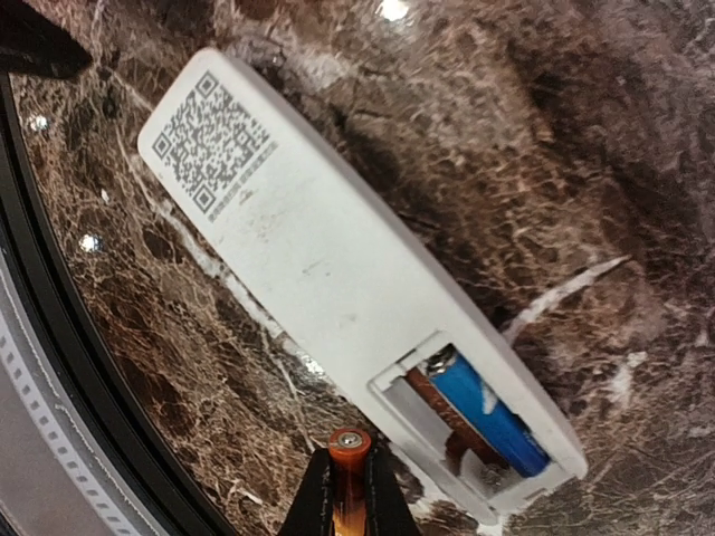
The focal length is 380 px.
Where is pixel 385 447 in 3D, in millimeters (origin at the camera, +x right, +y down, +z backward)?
(13, 57, -114)

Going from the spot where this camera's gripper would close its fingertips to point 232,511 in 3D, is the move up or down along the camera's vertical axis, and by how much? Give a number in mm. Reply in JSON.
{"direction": "down", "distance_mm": 57}

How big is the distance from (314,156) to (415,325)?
0.04m

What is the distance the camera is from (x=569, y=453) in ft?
0.26

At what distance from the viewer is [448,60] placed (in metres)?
0.09

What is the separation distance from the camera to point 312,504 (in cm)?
6.7

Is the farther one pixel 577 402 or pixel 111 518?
pixel 111 518

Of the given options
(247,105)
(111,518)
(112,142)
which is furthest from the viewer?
(111,518)

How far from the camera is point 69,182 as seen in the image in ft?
0.41

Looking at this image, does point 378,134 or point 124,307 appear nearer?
point 378,134

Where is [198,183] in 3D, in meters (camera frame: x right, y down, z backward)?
(-0.036, -0.021, -0.086)

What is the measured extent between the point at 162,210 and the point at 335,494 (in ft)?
0.33

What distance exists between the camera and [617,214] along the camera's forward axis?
8.2 centimetres

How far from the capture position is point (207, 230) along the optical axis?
8.8 centimetres

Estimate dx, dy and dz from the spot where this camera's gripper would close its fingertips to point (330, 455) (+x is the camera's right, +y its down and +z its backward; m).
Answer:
(-0.004, -0.006, 0.007)

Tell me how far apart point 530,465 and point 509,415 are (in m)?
0.02

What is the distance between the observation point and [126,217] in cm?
12.0

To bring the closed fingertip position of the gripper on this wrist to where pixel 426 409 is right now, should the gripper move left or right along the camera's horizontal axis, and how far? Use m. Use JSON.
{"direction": "right", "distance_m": 0.020}

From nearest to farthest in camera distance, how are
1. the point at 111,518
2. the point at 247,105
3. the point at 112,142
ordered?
the point at 247,105 → the point at 112,142 → the point at 111,518

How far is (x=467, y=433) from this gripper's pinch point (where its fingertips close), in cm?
3.4

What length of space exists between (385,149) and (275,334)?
0.06m

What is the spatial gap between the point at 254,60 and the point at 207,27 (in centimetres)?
2.3

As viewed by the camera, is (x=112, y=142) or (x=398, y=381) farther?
(x=112, y=142)

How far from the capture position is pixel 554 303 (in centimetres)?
9.1

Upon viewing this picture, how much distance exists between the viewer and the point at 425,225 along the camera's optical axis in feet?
0.31

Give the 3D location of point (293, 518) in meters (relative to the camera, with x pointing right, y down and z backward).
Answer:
(-0.010, 0.047, -0.062)
